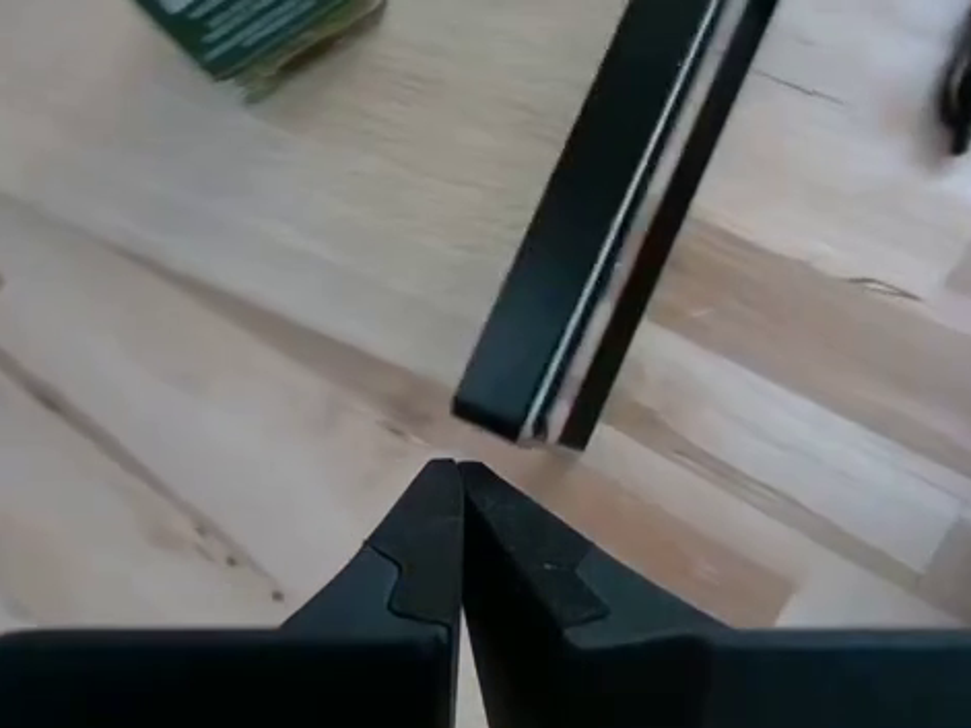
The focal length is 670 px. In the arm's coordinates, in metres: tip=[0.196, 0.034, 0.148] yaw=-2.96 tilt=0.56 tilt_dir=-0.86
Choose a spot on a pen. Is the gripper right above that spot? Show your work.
Pen: at (961, 85)
Where the gripper would land: (549, 467)
Gap right in the image ≈ 0.147 m
Gap up in the image ≈ 0.137 m
Image right, in the arm's axes = (cos(yaw), sin(yaw)) = (cos(-2.96), sin(-2.96)) = (-0.984, -0.181)
Image up, in the arm's axes = (-sin(yaw), cos(yaw)) = (0.181, -0.984)
Move = gap right · image right + gap up · image up = 0.147 · (-0.984, -0.181) + 0.137 · (0.181, -0.984) = (-0.120, -0.161) m
New position = tip + move = (0.196, 0.034) + (-0.120, -0.161) = (0.076, -0.127) m
Length of the move = √((-0.120)² + (-0.161)²) = 0.201 m
Lined up (within 0.02 m)? 0.201 ≥ 0.02, so no
